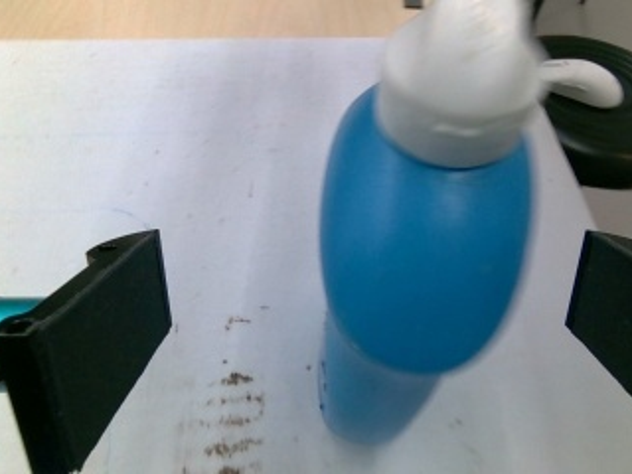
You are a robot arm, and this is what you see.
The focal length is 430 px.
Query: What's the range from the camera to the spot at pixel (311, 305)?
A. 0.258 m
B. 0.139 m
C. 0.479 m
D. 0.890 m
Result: A
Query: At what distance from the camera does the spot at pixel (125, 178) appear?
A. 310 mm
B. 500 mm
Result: A
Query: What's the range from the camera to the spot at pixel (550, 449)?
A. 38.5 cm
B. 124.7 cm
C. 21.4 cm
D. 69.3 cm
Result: C
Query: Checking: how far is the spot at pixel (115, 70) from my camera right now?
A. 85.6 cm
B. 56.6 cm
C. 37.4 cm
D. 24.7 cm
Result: C
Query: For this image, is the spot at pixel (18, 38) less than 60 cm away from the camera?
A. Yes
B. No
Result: A
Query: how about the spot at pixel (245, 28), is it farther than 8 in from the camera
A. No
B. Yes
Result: B
